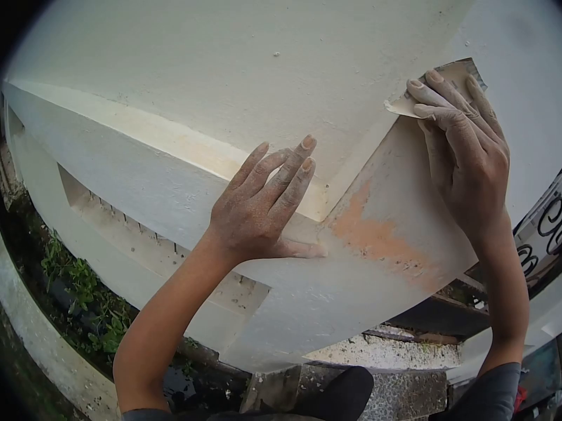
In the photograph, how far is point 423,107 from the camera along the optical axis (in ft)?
0.374

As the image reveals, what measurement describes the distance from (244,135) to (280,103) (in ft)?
0.204

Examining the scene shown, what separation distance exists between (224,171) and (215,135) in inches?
2.74

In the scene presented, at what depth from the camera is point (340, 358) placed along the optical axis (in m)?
0.585

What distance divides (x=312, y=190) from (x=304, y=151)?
0.290 ft

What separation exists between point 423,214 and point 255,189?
16.9 centimetres

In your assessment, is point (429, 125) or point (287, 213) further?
point (287, 213)

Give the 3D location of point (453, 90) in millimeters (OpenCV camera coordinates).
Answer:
(122, -92, 101)

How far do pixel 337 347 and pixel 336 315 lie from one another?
0.393 m

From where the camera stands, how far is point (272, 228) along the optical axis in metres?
0.197

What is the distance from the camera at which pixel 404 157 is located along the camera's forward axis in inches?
6.27

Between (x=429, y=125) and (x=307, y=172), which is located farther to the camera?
(x=307, y=172)

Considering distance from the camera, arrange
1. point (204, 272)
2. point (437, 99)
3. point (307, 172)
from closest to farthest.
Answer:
point (437, 99) → point (307, 172) → point (204, 272)

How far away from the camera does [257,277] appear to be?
329 mm

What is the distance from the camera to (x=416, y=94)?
118mm

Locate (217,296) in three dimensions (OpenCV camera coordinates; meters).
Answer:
(-0.200, 0.262, 0.611)

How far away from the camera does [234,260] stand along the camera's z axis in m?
0.238

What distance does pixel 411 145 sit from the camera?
5.92 inches

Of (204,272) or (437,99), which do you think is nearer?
(437,99)

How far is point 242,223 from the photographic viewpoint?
20.6 cm

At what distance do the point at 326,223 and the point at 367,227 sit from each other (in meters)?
0.045

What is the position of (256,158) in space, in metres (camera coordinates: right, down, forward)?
(-0.024, -0.050, 0.203)

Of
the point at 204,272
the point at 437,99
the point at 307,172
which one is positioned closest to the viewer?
the point at 437,99
